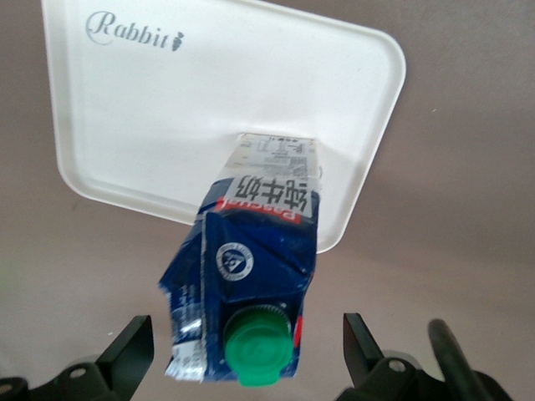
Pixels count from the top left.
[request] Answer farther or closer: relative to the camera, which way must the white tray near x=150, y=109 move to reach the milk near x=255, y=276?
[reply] closer
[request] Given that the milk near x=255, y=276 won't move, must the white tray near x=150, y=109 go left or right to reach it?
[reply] right
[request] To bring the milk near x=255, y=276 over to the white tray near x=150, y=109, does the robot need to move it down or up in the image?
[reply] up
